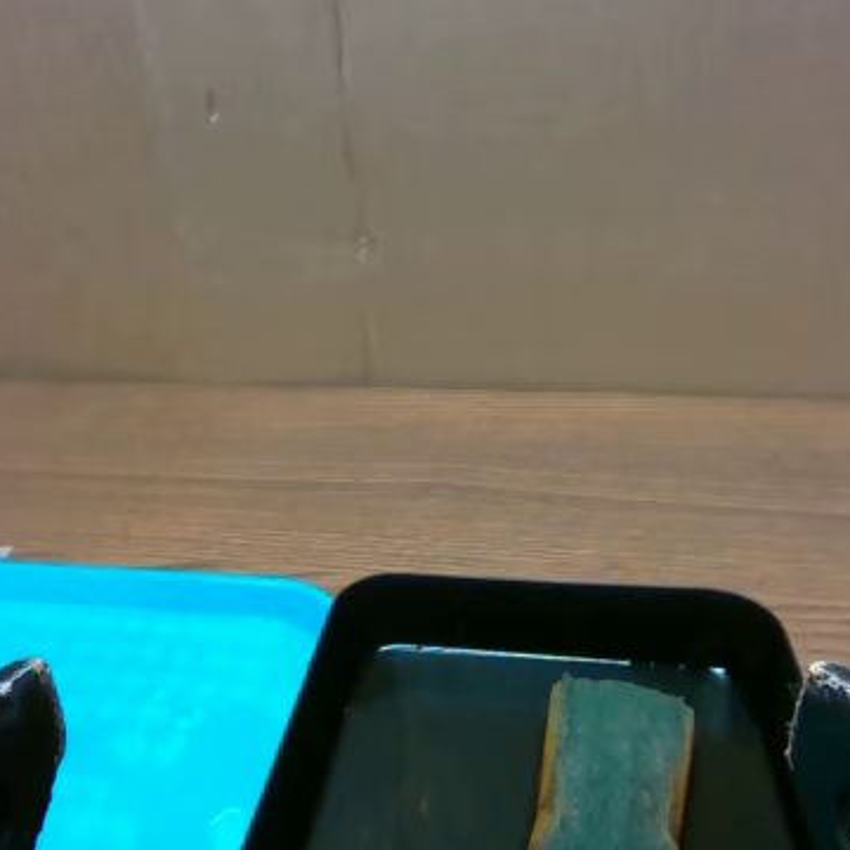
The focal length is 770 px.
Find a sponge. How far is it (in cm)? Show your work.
Pixel: (622, 756)
Edge pixels: (544, 760), (687, 779)
Size in the image = √((687 - 544)² + (779 - 760)²) = 144 px
True size ≈ 5.0 cm
Depth = focal length × true size / size in the image = 770 × 5.0 / 144 = 26.7 cm
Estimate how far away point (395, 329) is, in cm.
64.2
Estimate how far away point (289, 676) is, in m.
0.35
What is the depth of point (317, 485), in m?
0.52
